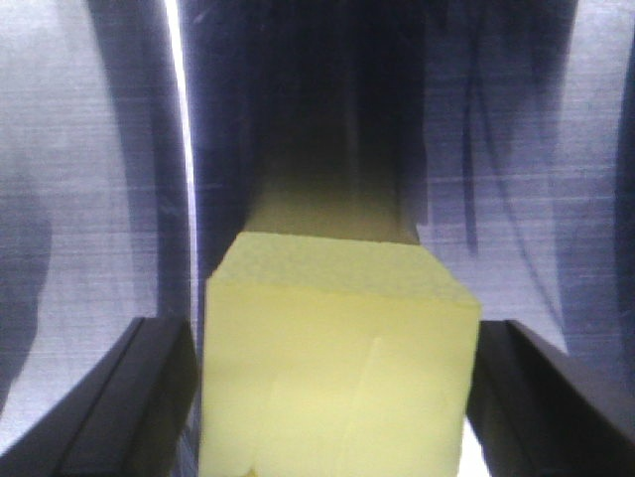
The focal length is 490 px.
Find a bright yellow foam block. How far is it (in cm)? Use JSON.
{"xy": [340, 342], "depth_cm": 9.9}
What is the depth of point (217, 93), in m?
0.15
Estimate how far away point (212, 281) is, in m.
0.10
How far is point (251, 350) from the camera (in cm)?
10.0
